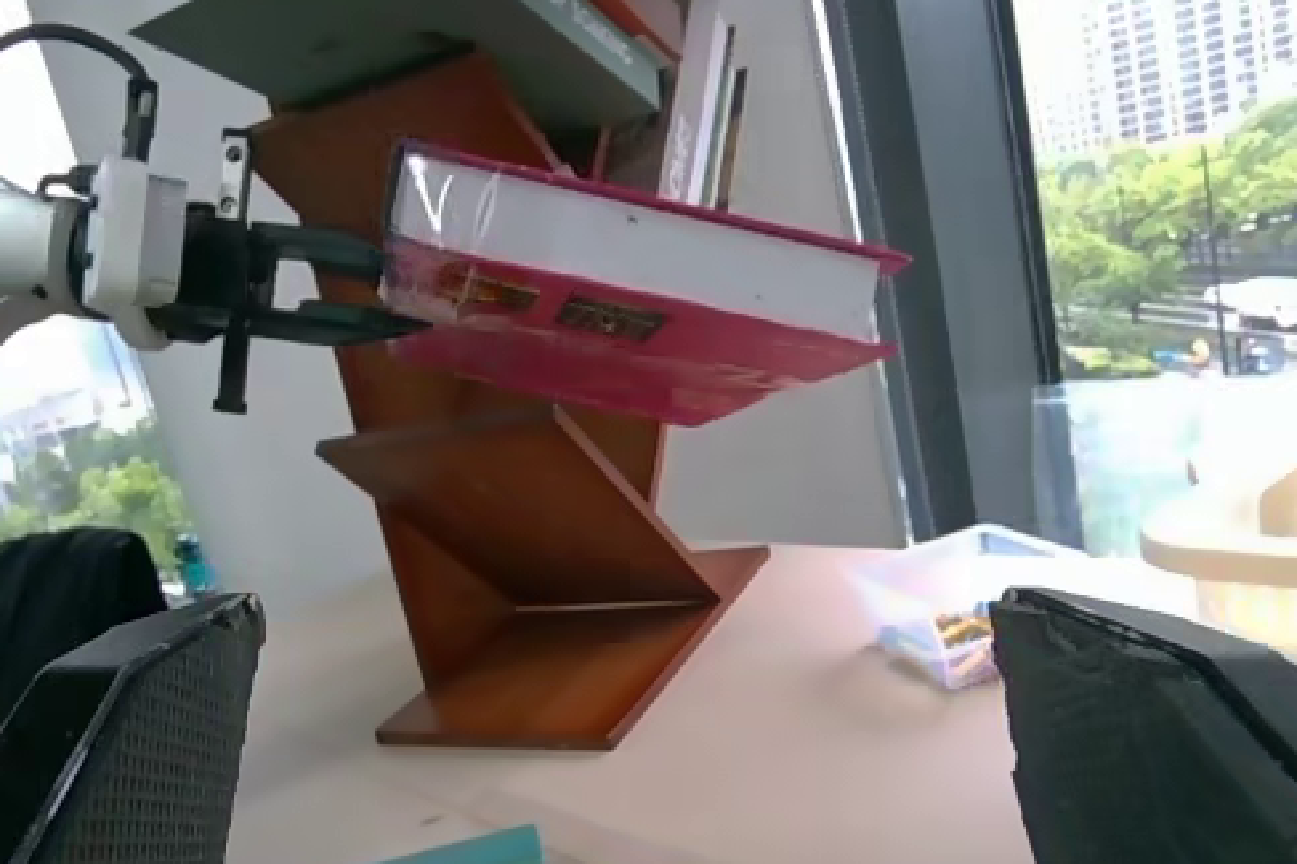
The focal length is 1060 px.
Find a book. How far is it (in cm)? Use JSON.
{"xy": [628, 288], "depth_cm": 34.2}
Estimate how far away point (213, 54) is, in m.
0.46
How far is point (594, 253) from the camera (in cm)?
34.0
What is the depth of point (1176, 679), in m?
0.07
